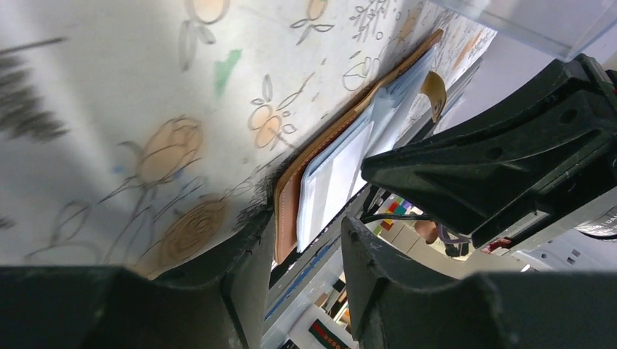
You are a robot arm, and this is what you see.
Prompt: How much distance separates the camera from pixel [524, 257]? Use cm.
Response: about 35.7 centimetres

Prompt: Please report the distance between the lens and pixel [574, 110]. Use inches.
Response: about 5.3 inches

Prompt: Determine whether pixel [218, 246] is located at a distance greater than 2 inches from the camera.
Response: yes

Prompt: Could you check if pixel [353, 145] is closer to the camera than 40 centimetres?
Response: yes

